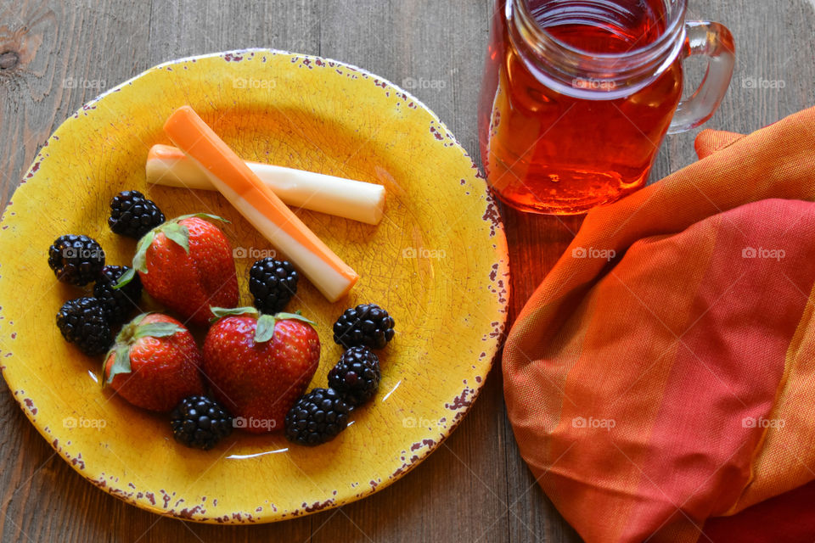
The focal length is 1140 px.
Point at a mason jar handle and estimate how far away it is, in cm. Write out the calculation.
Location: (713, 76)
Edge pixels: (693, 127), (717, 23)
Size in pixels = sqrt((717 - 693)**2 + (127 - 23)**2) = 107 px
Actual size ~ 4.8 cm
Depth = focal length * actual size / size in pixels = 1140 * 4.8 / 107 = 51.1 cm
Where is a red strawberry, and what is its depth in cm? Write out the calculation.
Location: (260, 364)
Edge pixels: (257, 433), (261, 315)
Size in pixels = sqrt((261 - 257)**2 + (433 - 315)**2) = 118 px
Actual size ~ 5.2 cm
Depth = focal length * actual size / size in pixels = 1140 * 5.2 / 118 = 50.2 cm
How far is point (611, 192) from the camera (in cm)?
54.9
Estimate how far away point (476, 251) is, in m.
0.545
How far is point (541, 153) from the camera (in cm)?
52.1
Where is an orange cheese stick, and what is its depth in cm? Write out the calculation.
Location: (259, 204)
Edge pixels: (171, 115), (347, 292)
Size in pixels = sqrt((347 - 171)**2 + (292 - 115)**2) = 250 px
Actual size ~ 11.9 cm
Depth = focal length * actual size / size in pixels = 1140 * 11.9 / 250 = 54.3 cm
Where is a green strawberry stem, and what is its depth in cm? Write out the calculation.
Location: (171, 235)
Edge pixels: (113, 285), (208, 213)
Size in pixels = sqrt((208 - 113)**2 + (285 - 213)**2) = 119 px
Actual size ~ 5.3 cm
Depth = focal length * actual size / size in pixels = 1140 * 5.3 / 119 = 50.8 cm
